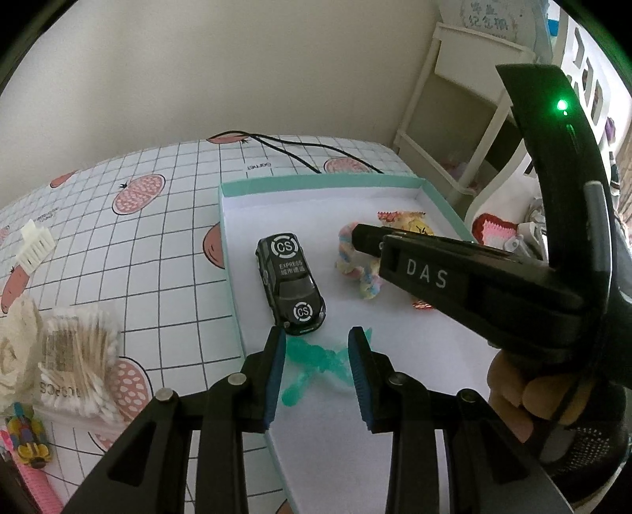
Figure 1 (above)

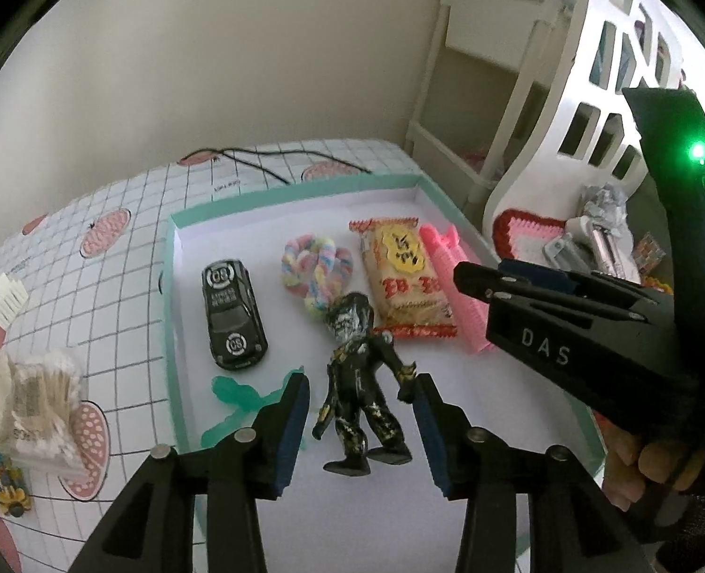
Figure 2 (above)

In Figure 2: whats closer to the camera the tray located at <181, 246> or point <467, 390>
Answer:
point <467, 390>
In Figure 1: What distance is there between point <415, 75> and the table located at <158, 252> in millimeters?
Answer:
520
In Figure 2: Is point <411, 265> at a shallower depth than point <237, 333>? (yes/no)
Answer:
No.
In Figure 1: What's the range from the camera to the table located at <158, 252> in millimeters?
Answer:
169
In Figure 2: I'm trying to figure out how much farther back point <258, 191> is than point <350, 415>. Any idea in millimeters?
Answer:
106
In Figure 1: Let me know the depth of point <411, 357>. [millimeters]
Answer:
157
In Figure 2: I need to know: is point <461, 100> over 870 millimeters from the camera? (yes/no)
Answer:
No.
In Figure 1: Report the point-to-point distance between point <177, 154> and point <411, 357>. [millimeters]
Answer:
341
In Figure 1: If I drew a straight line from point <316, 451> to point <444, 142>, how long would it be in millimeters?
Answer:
635
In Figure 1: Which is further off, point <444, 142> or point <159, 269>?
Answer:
point <444, 142>
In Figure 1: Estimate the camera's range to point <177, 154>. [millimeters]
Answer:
253
